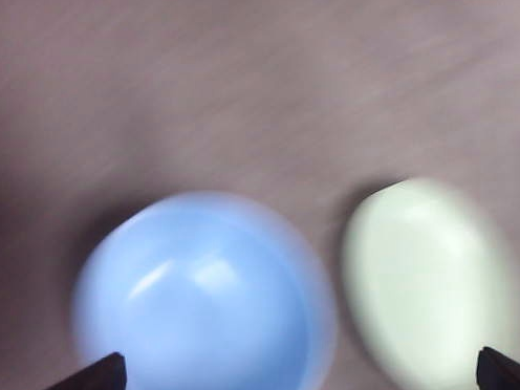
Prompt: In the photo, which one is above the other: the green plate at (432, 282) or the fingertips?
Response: In the photo, the green plate at (432, 282) is above the fingertips.

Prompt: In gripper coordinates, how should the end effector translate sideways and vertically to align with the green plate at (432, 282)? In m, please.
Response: Move 0.115 metres right and 0.108 metres down.

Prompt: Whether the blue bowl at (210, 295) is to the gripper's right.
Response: nope

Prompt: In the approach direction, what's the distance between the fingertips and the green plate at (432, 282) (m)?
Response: Roughly 0.288 metres.

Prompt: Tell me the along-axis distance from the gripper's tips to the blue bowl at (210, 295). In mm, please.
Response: The blue bowl at (210, 295) is 181 millimetres ahead.

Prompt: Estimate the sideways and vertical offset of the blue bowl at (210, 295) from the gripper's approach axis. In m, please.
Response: It's 0.063 metres left and 0.069 metres down in the gripper's frame.

